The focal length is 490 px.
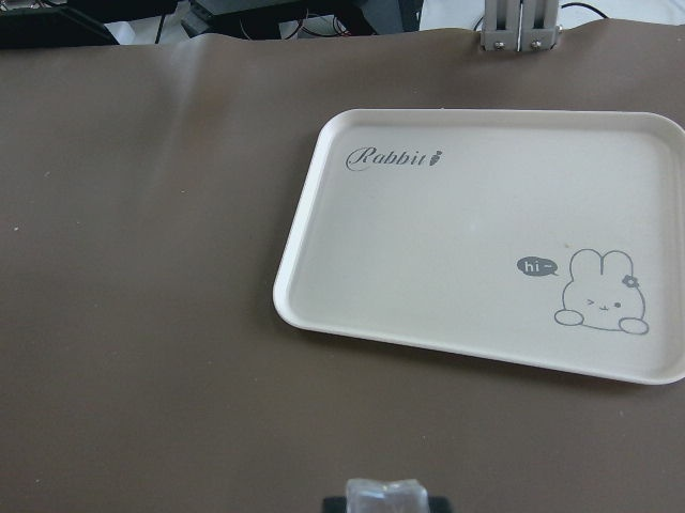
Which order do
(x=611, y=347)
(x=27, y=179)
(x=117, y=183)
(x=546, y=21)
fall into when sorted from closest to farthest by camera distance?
1. (x=611, y=347)
2. (x=546, y=21)
3. (x=117, y=183)
4. (x=27, y=179)

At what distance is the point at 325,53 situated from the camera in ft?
1.76

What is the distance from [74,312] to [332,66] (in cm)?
35.7

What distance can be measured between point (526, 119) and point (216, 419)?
0.36 meters

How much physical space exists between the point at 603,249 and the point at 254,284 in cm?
28.1

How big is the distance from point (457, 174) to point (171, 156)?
11.82 inches

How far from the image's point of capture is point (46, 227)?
52.7 cm

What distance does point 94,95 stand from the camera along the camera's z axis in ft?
1.99

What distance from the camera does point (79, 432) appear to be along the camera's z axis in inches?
16.22

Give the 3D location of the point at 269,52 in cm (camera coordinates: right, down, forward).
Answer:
(-8.4, -22.9, 56.1)

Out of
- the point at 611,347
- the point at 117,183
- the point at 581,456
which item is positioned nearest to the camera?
the point at 581,456

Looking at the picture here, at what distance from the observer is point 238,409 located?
386mm

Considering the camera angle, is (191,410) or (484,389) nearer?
(484,389)

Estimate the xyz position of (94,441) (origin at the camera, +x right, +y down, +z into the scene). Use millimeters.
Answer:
(-204, 153, 404)

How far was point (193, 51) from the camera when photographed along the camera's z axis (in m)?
0.59

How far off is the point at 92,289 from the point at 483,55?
0.44m

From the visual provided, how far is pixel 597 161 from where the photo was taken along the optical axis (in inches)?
15.80

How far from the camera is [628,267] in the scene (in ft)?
1.18

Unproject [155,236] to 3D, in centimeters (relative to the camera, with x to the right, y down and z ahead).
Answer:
(-18.4, -1.8, 48.4)

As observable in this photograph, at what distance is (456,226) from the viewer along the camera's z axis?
1.339 feet

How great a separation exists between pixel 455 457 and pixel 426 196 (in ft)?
0.69

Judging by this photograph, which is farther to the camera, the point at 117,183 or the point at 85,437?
the point at 117,183

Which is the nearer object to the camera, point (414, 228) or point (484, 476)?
point (484, 476)
